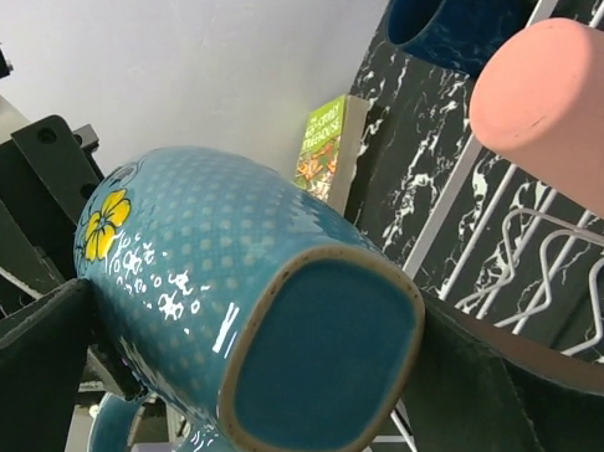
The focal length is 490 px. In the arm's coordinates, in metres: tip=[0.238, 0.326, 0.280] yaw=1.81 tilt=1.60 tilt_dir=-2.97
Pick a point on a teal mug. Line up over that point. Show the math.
Teal mug: pixel (247, 303)
Going straight down, the gripper lands at: (240, 288)
Error right in the picture ≈ 0.041 m
Error up in the picture ≈ -0.037 m
Picture right, in the arm's axes = (cos(yaw), sin(yaw)) = (cos(1.81), sin(1.81)) = (-0.237, 0.972)
Picture up, in the arm's axes = (-sin(yaw), cos(yaw)) = (-0.972, -0.237)
Move = error right * picture right + error up * picture up = 0.041 * (-0.237, 0.972) + (-0.037) * (-0.972, -0.237) = (0.026, 0.049) m
Target = tip + move = (0.238, 0.326) + (0.026, 0.049) = (0.264, 0.375) m
Distance to move = sqrt(0.026^2 + 0.049^2) = 0.055 m
Lined up to begin with (within 0.02 m)? 0.055 >= 0.02, so no
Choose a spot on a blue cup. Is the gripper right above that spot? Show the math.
Blue cup: pixel (455, 14)
Going straight down, the gripper lands at: (240, 288)
Error right in the picture ≈ 0.033 m
Error up in the picture ≈ 0.319 m
Picture right, in the arm's axes = (cos(yaw), sin(yaw)) = (cos(1.81), sin(1.81)) = (-0.237, 0.972)
Picture up, in the arm's axes = (-sin(yaw), cos(yaw)) = (-0.972, -0.237)
Move = error right * picture right + error up * picture up = 0.033 * (-0.237, 0.972) + 0.319 * (-0.972, -0.237) = (-0.318, -0.044) m
Target = tip + move = (0.238, 0.326) + (-0.318, -0.044) = (-0.080, 0.282) m
Distance to move = sqrt((-0.318)^2 + (-0.044)^2) = 0.321 m
Lined up (within 0.02 m)? 0.321 >= 0.02, so no
